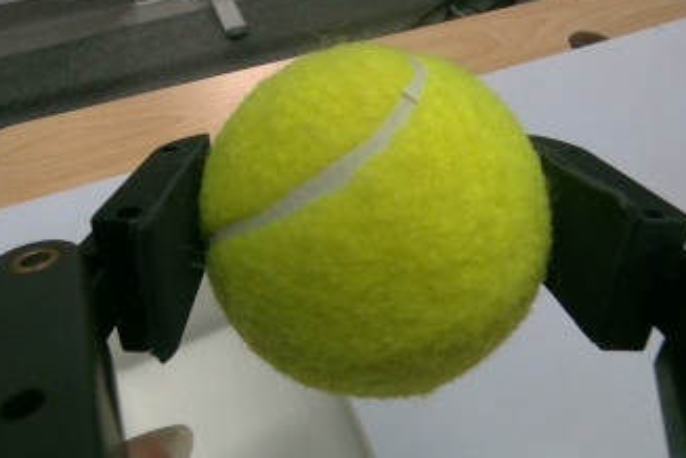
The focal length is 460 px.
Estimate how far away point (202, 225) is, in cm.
9.4
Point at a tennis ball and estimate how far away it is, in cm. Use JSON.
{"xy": [374, 200], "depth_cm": 7.3}
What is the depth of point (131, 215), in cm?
7.9
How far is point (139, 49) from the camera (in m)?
1.449
